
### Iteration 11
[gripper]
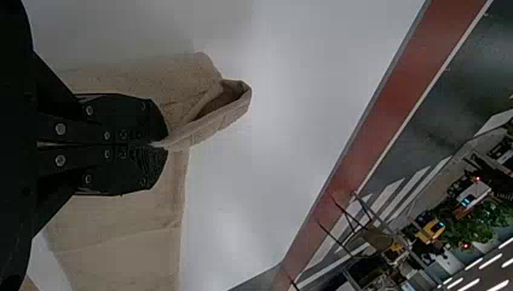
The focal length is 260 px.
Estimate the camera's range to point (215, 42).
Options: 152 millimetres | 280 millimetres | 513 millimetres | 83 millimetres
280 millimetres
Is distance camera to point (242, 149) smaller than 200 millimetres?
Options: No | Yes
No

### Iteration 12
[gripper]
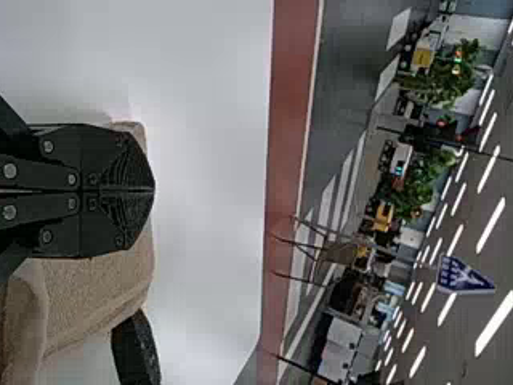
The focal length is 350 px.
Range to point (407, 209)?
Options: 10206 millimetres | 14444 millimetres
10206 millimetres
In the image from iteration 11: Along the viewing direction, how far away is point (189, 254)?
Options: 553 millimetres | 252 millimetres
553 millimetres
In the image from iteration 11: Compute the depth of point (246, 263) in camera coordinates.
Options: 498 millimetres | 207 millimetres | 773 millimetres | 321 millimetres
773 millimetres
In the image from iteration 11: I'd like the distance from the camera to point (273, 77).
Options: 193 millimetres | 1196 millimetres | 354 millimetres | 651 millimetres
354 millimetres
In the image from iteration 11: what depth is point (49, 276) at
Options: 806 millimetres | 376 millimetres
376 millimetres
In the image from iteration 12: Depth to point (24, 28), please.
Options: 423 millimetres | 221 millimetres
221 millimetres
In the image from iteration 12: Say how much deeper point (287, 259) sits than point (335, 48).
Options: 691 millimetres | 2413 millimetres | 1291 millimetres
691 millimetres
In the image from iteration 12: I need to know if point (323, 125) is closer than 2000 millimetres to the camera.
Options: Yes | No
No
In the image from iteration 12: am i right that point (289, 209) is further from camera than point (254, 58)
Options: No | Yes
Yes
